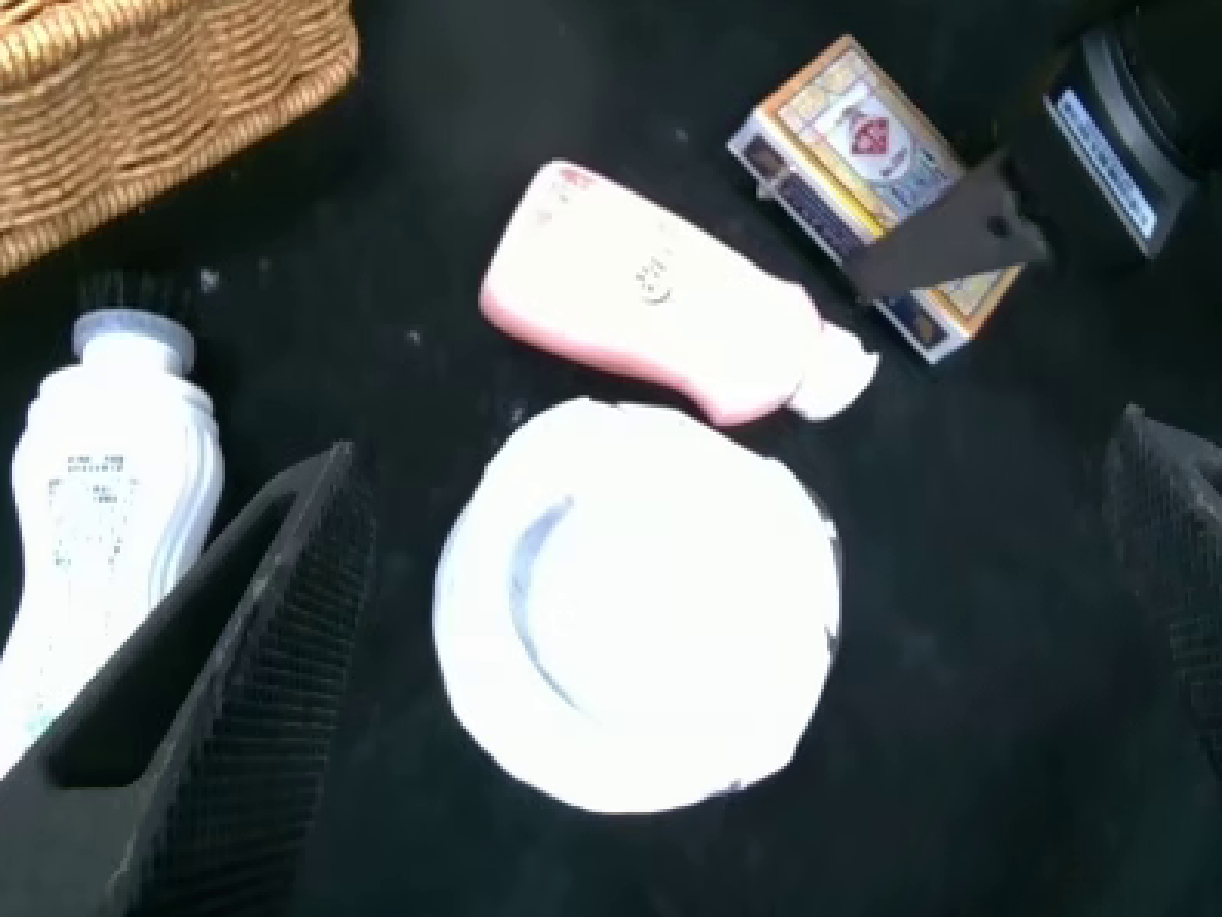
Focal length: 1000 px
How wide is the white lid located at 637,600, so I know how far to open the claw? Answer in a sentence.
A gripper closing on the white lid located at 637,600 needs an opening of about 9.8 cm.
